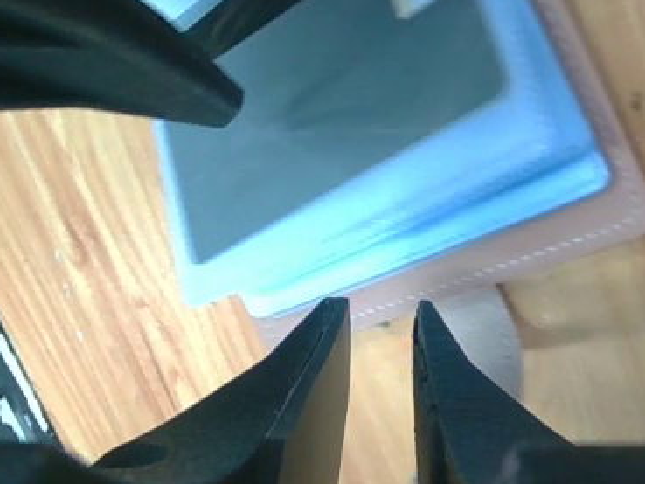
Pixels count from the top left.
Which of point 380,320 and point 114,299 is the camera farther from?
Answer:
point 114,299
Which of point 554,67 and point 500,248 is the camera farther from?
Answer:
point 500,248
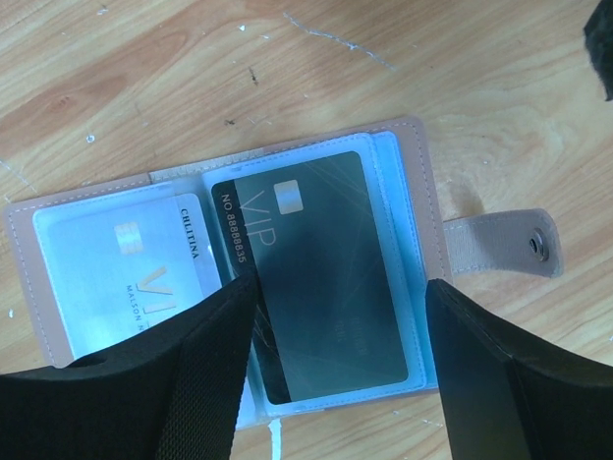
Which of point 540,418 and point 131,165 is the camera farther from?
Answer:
point 131,165
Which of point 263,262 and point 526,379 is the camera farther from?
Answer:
point 263,262
